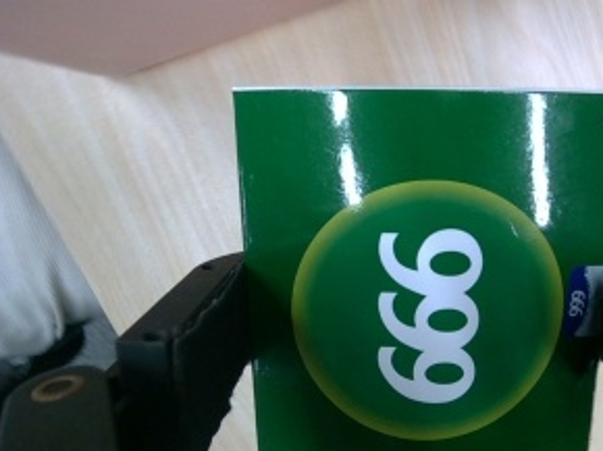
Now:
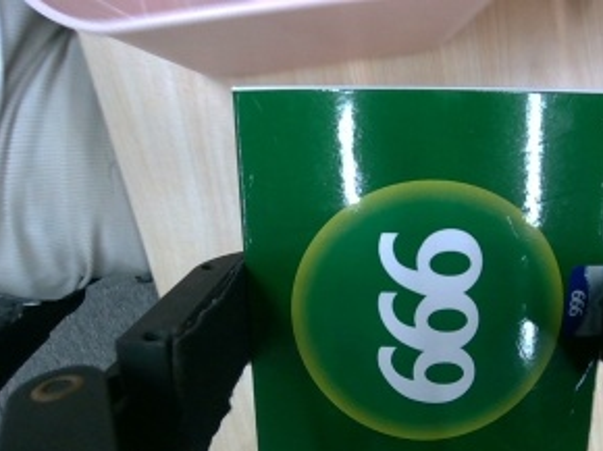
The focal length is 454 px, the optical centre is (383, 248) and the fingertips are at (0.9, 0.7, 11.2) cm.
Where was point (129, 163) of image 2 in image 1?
[48, 191]
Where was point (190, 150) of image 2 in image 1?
[111, 166]
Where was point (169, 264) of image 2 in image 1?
[118, 296]
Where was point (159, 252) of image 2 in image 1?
[104, 285]
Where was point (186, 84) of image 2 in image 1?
[88, 91]
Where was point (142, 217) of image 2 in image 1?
[77, 250]
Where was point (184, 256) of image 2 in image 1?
[132, 285]
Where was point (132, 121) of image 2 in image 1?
[38, 143]
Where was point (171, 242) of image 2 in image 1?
[115, 272]
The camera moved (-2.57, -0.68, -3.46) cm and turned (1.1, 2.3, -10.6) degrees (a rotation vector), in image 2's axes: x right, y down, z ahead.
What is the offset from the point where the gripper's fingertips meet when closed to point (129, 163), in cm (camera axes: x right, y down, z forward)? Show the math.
Same point in image 1: (48, 191)
Lens distortion: small
Without the rotation = (48, 191) rotated by (-1.1, -2.3, 10.6) degrees = (36, 134)
Parallax in x = 36 - 129 = -93 px
Pixels from centre = 36 - 383 = -347 px
Depth = (focal length * move right - pixels from centre * move ahead) / parallax = (454 * (-2.57) - (-347) * (-3.46)) / (-93) = (-1166.78 - 1200.62) / (-93) = -2367.4 / (-93) = 25.5 cm
Right of the camera: about -14.4 cm
Down from the camera: about -4.9 cm
From the fingertips = (right, down, depth) - fingertips = (-14.4, -4.9, 25.5) - (0.9, 0.7, 11.2) = (-15.3, -5.6, 14.3) cm
Would the fingertips close on that exact spot? no
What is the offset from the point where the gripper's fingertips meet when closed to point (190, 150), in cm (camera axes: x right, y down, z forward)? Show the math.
Same point in image 1: (111, 166)
Lens distortion: small
Without the rotation = (111, 166) rotated by (-1.1, -2.3, 10.6) degrees = (107, 122)
Parallax in x = 107 - 190 = -83 px
Pixels from centre = 107 - 383 = -276 px
Depth = (focal length * move right - pixels from centre * move ahead) / parallax = (454 * (-2.57) - (-276) * (-3.46)) / (-83) = (-1166.78 - 954.96) / (-83) = -2121.74 / (-83) = 25.6 cm
Right of the camera: about -11.0 cm
Down from the camera: about -5.6 cm
From the fingertips = (right, down, depth) - fingertips = (-11.0, -5.6, 25.6) - (0.9, 0.7, 11.2) = (-11.9, -6.3, 14.4) cm
Would the fingertips close on that exact spot? no
